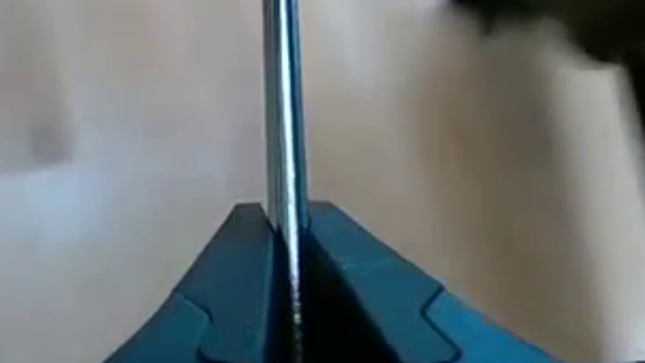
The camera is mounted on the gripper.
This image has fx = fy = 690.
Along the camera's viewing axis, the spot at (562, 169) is 32.0 centimeters out.
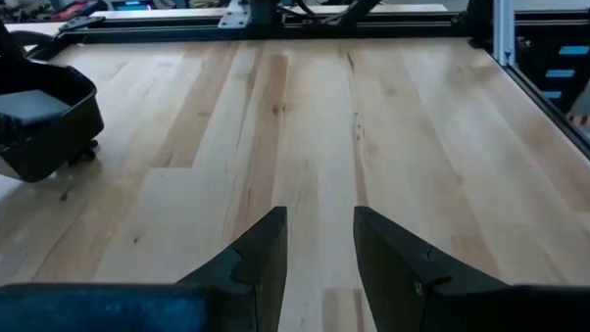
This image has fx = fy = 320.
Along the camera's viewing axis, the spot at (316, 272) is 24.0 centimeters out.
